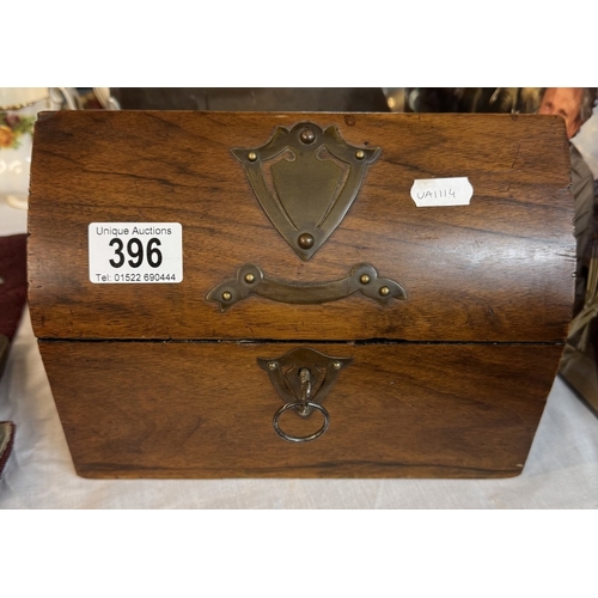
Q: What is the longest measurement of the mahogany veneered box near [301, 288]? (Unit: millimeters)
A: 225 mm
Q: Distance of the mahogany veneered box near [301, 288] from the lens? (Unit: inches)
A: 14.9 in
